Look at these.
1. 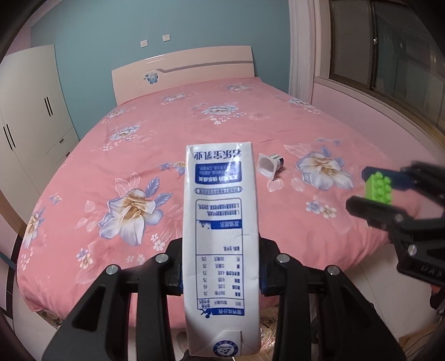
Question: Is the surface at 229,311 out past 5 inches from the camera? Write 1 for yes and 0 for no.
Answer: 0

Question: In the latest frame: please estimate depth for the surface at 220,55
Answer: 63.8 inches

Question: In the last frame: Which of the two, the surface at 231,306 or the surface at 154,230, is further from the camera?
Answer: the surface at 154,230

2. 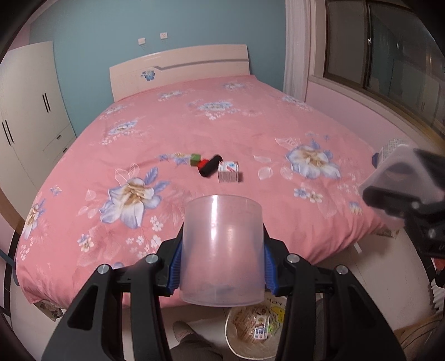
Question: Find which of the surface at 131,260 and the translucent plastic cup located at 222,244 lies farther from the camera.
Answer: the surface at 131,260

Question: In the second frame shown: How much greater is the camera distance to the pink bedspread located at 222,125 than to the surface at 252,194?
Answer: 12.8 inches

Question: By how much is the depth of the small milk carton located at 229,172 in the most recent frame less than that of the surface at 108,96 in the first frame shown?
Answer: 45.1 inches

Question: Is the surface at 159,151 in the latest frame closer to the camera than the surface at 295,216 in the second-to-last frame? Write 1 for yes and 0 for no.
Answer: 0

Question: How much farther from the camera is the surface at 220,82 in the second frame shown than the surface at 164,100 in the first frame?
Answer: 9.7 inches

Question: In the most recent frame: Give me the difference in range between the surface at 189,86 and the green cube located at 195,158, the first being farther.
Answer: 40.4 inches

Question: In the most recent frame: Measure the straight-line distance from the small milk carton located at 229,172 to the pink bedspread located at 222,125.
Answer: 15.3 inches

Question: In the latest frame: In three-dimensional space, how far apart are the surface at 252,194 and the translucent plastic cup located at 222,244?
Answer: 14.4 inches

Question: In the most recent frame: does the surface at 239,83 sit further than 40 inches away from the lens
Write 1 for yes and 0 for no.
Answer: 1

